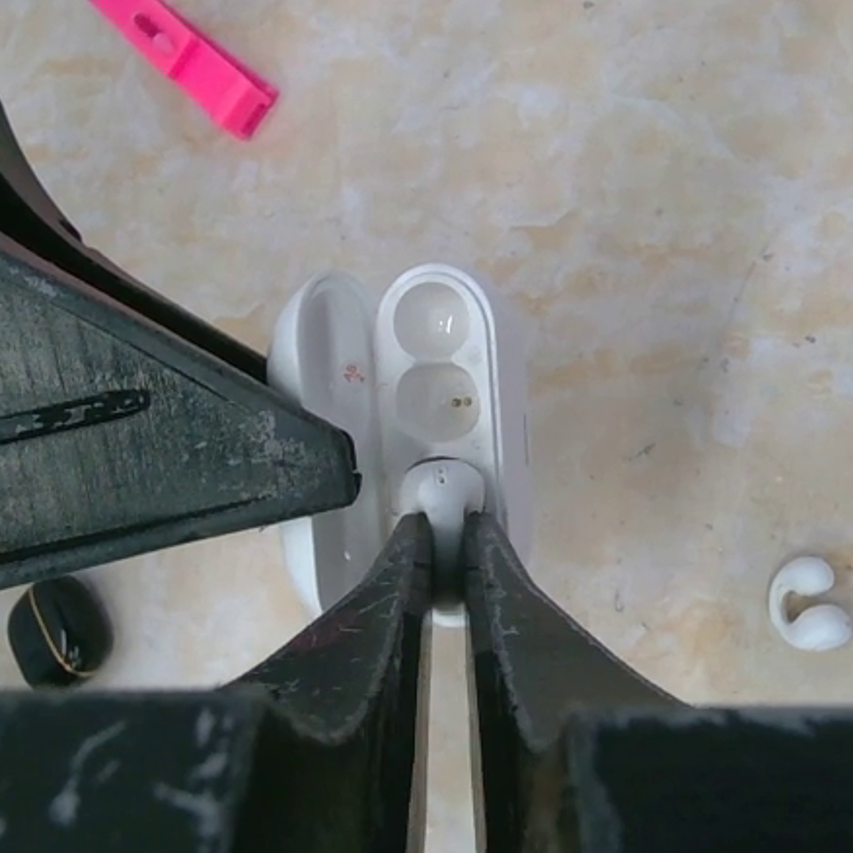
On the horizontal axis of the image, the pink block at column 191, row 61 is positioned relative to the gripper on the left.
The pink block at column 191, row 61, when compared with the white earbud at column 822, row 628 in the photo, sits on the left.
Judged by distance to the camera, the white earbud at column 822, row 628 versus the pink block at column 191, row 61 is closer.
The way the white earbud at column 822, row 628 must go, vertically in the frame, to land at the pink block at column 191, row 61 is up.
